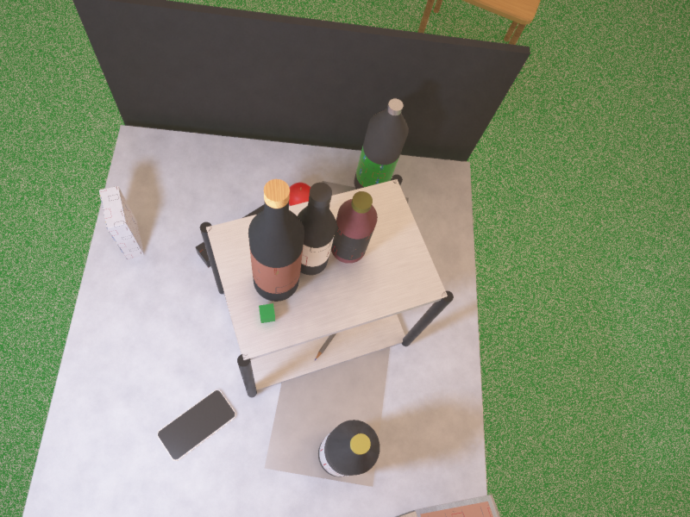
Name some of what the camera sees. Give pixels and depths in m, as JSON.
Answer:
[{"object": "bottle", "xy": [381, 146], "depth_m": 1.158}]

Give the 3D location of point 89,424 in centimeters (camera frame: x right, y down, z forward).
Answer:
(-51.4, 33.4, 108.9)

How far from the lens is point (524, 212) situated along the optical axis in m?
2.327

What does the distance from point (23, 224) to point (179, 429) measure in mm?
1375

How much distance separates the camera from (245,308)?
879mm

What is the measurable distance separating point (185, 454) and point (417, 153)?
3.107ft

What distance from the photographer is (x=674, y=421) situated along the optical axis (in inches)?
80.59

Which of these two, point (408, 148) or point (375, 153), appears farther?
point (408, 148)

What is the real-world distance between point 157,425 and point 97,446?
119 millimetres

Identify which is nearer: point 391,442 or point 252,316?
point 252,316

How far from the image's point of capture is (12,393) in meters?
1.813

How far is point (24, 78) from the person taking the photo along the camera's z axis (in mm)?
2288

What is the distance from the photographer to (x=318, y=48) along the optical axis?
45.12 inches

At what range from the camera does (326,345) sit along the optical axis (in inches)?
46.52

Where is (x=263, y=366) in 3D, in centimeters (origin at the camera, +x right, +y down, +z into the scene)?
(-17.4, 23.1, 115.7)

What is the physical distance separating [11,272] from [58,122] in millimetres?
664

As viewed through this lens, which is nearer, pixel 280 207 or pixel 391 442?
pixel 280 207

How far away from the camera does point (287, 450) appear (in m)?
1.112
